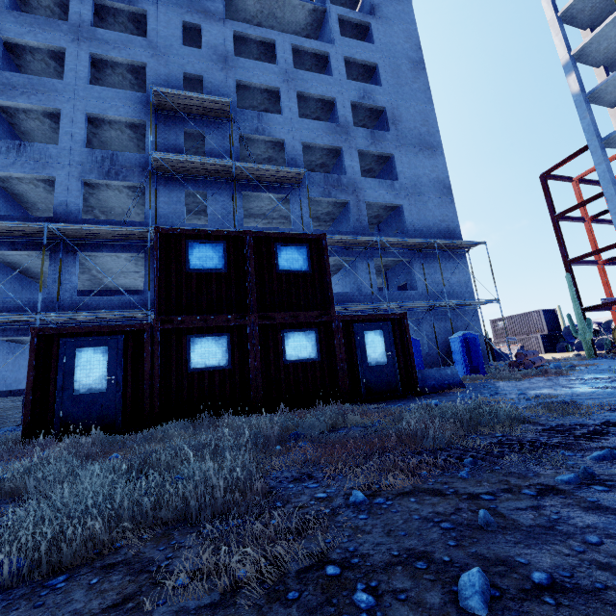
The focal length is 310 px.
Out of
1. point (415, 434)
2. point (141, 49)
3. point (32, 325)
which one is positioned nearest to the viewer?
point (415, 434)

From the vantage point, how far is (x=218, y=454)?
13.1 feet

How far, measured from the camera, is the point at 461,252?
21500 millimetres

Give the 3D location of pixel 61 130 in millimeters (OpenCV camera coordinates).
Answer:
(-12744, -9166, 15898)

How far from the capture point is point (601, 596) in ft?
4.18

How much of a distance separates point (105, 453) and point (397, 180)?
22.5 metres

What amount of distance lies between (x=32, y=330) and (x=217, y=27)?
908 inches

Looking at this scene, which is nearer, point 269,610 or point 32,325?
point 269,610

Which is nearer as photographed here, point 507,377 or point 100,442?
point 100,442

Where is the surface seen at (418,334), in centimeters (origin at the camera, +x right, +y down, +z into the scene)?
(743, 178, 2077)

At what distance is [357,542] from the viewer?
1847 mm

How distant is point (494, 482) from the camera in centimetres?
251

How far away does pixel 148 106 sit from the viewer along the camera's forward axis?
57.6 feet

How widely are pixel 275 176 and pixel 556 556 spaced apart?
62.1 ft

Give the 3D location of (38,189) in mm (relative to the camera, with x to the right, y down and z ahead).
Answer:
(-14751, -6495, 16828)

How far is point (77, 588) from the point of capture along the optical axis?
5.48 feet

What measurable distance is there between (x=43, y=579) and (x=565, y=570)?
2776 mm

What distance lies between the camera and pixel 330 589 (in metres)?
1.47

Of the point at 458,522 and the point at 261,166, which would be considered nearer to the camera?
the point at 458,522

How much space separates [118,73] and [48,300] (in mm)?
15087

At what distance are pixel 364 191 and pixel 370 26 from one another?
15370 millimetres

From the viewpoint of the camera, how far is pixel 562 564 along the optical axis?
1485 millimetres

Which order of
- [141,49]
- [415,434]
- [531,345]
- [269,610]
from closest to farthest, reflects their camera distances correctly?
[269,610]
[415,434]
[141,49]
[531,345]
